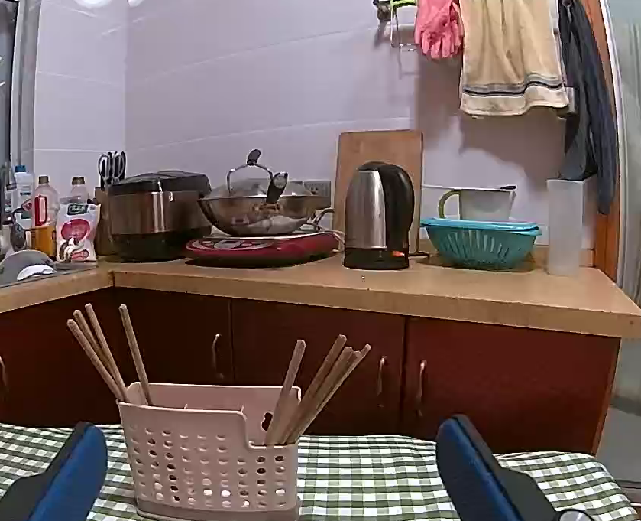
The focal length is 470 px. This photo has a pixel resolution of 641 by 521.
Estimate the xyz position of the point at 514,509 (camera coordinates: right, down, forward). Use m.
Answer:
(0.041, 0.049, 0.079)

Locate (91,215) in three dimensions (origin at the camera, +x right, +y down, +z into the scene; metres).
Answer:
(-0.694, -0.149, 1.311)

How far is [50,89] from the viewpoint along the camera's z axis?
4.723 feet

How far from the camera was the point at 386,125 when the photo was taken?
1.344 meters

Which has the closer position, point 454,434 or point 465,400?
point 454,434

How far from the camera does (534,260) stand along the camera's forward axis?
46.44 inches

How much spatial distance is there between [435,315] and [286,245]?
437 millimetres

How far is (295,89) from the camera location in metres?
1.453

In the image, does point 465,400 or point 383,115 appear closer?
point 465,400

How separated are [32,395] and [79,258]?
1.654ft

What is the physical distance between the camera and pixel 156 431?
426mm

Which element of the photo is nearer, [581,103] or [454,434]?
[454,434]

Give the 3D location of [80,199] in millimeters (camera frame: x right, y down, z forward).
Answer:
(-742, -205, 1326)

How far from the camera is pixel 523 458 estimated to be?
0.574m

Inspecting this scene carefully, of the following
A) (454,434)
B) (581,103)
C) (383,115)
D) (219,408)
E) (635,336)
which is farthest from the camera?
(383,115)

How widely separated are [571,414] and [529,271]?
0.402 m

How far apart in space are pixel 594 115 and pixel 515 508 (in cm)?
120.1

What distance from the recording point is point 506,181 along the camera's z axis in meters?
1.216

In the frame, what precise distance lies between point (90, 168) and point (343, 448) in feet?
4.947

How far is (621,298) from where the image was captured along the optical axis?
72.2cm

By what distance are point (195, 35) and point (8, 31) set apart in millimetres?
784

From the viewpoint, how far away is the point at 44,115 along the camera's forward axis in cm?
143.2

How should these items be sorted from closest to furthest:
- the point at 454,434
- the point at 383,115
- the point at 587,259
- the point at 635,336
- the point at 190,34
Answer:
the point at 454,434 < the point at 635,336 < the point at 587,259 < the point at 383,115 < the point at 190,34
